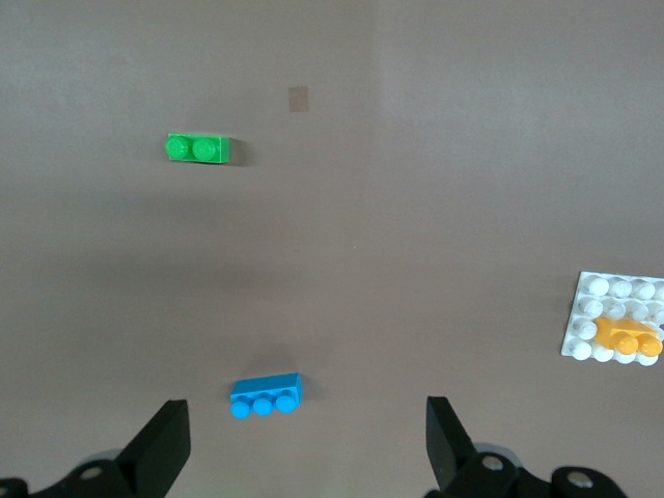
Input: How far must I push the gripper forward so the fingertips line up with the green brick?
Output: 13in
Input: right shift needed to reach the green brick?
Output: No
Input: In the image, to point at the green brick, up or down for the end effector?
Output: Up
